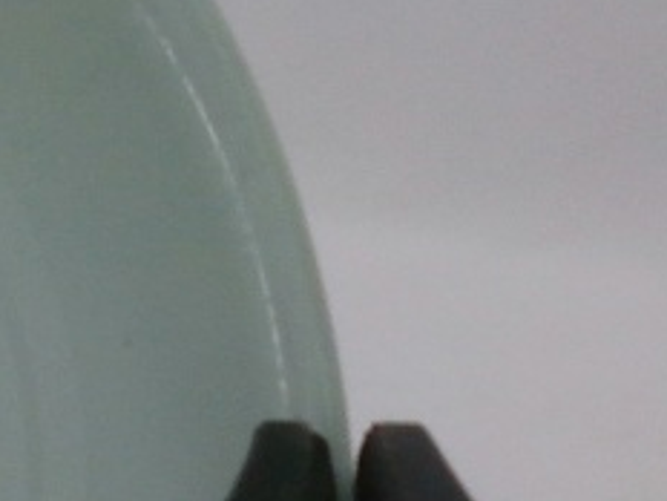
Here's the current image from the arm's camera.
1. depth of the surface at x=182, y=41
28.4 cm
2. Camera-to-surface at x=432, y=246 range?
27.5 cm
3. hey which is further back, the surface at x=530, y=364 or the surface at x=452, y=488
the surface at x=530, y=364
